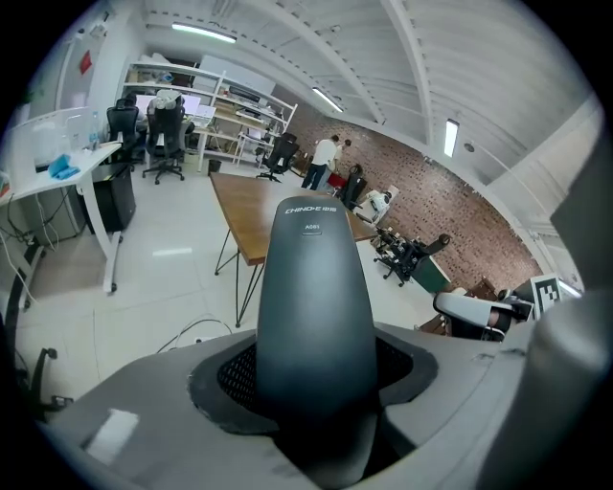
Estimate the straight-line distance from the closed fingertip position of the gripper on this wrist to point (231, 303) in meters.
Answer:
0.95

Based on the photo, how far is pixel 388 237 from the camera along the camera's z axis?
8.947ft

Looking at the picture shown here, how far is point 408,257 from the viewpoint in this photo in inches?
70.44

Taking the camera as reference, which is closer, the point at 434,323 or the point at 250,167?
the point at 434,323

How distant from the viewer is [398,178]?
292.0 cm

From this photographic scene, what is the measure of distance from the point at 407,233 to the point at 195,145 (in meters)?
4.94

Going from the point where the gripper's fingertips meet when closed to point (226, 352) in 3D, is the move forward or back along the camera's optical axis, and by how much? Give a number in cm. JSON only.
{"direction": "back", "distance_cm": 3.6}

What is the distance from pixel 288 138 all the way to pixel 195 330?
285.9 cm

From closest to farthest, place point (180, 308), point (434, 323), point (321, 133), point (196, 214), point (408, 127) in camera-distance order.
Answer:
point (180, 308) → point (434, 323) → point (196, 214) → point (408, 127) → point (321, 133)

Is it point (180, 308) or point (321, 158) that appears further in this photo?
point (321, 158)

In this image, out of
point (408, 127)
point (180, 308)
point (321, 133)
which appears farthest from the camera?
point (321, 133)

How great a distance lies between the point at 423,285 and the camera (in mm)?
2502

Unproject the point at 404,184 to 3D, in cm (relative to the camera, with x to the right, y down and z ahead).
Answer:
(222.3, -144.9, 286.4)

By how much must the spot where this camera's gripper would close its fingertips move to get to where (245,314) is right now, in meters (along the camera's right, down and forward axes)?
(-0.418, 0.388, 0.723)

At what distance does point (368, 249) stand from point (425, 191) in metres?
1.99

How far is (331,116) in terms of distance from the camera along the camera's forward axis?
3620 millimetres

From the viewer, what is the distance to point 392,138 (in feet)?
9.17

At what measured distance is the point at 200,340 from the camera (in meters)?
0.57

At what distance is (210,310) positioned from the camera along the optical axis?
732 mm

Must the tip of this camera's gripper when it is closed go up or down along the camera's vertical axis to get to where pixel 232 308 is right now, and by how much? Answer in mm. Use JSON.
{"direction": "down", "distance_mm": 349}

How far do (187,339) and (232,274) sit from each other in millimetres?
540

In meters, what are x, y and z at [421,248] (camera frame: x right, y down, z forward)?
(1.559, 0.032, 1.707)

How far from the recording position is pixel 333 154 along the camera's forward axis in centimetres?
265.5

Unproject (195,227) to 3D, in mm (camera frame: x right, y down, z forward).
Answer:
(-1054, -174, 1132)

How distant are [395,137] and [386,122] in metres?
0.52

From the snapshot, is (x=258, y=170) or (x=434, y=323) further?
(x=258, y=170)

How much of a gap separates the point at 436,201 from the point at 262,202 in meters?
3.63
